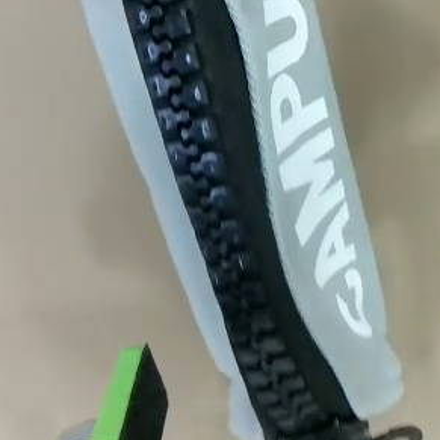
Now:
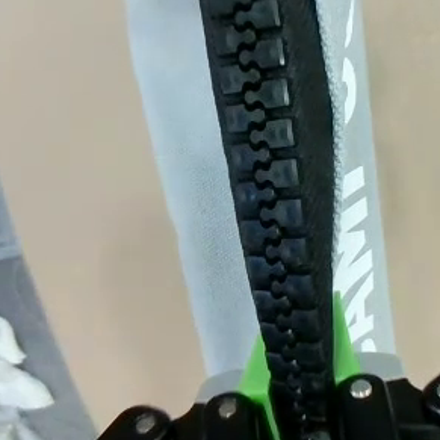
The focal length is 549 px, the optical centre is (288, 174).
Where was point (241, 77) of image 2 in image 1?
moved
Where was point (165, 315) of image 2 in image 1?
[69, 409]
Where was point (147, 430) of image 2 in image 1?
on the gripper
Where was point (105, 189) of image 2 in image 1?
out of view
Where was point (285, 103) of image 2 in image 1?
moved
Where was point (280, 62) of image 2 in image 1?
moved
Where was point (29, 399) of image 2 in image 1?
out of view
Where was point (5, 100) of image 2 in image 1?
out of view
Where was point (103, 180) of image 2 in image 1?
out of view
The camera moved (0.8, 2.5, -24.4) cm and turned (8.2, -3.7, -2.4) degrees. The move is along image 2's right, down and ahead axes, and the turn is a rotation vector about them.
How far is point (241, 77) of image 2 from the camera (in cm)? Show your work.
In image 1: it moved, so can't triangulate
Depth by eye ≈ 10.0 cm
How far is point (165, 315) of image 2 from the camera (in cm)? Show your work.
In image 1: (69, 409)
Lens distortion: too large to triangulate
Depth by eye ≈ 48.6 cm
